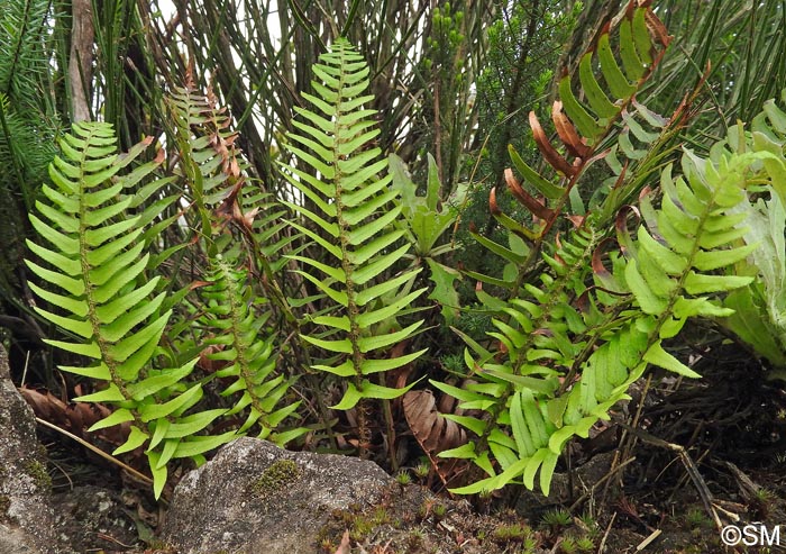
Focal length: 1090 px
Could you tell me the width of the dry brown leaf on ground seen at [433, 432], in mm? Write numbers in words. forty-three millimetres
how far apart the green fern frond seen at [111, 298] and the moss clump seen at [276, 478]
In mm, please. Write numbers in words. two hundred fifty-six millimetres
Please report the distance between the lens and the dry stick seen at [623, 437]. In mm, please. Write numbers in words. one thousand one hundred sixty-eight millimetres
Judging true size rather than image size, which is larger, the twig seen at [97, 451] or the moss clump seen at [276, 478]? the twig
Going by actual dimensions, which is the bigger object here, the dry brown leaf on ground seen at [433, 432] or the dry stick seen at [623, 437]? the dry stick
I need the length of the green fern frond seen at [111, 298]. In mm, please. Write numbers in words. three hundred sixty-one millimetres
